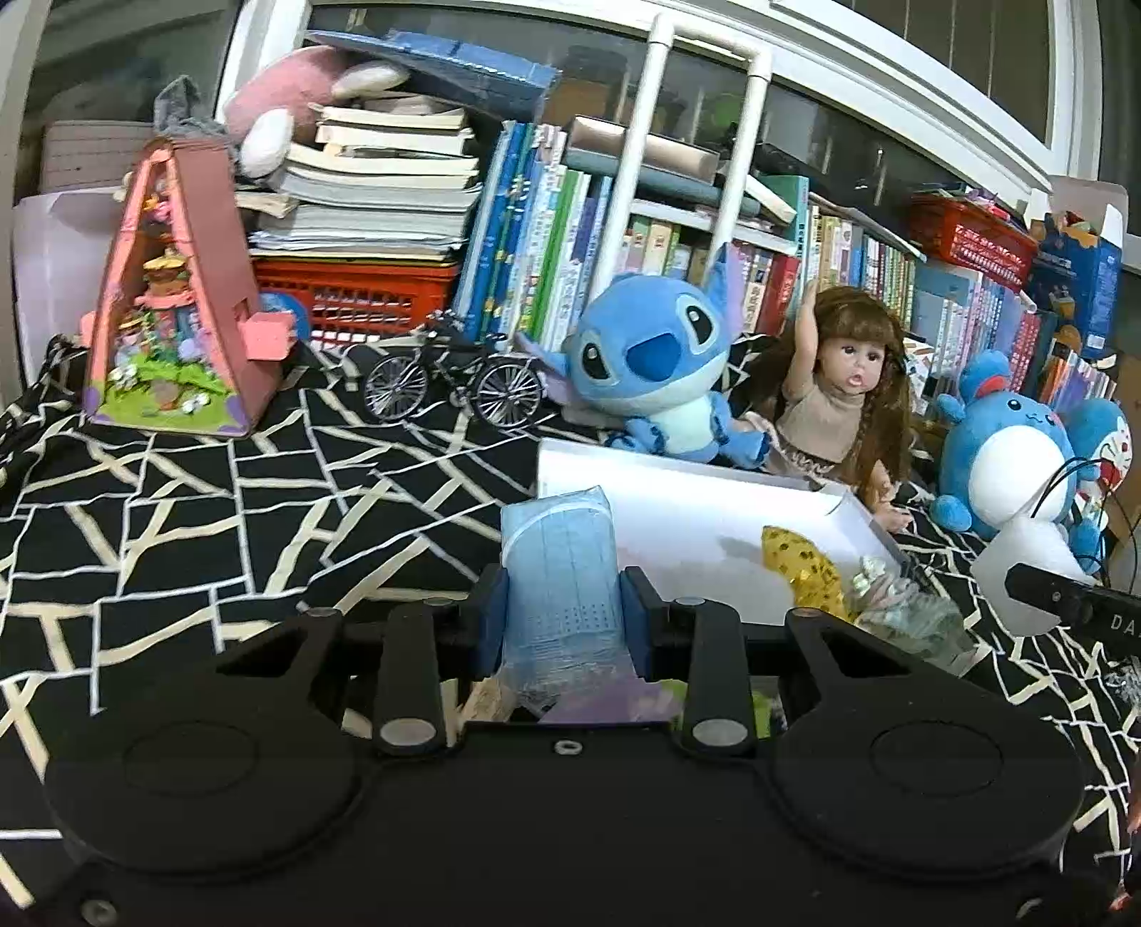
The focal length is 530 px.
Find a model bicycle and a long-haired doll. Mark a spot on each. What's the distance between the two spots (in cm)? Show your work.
Model bicycle: pixel (500, 387), depth ≈ 50.8 cm
Long-haired doll: pixel (833, 387), depth ≈ 49.4 cm
Gap in the image plane ≈ 33.6 cm
Depth gap = 50.8 - 49.4 = 1.4 cm
Total distance = sqrt(gap in the image plane^2 + depth gap^2) = sqrt(33.6^2 + 1.4^2) = 33.6 cm
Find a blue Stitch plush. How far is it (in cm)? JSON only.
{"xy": [647, 349], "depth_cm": 43.0}
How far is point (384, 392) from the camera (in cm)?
46.3
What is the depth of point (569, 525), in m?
0.150
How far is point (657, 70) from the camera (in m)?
0.436
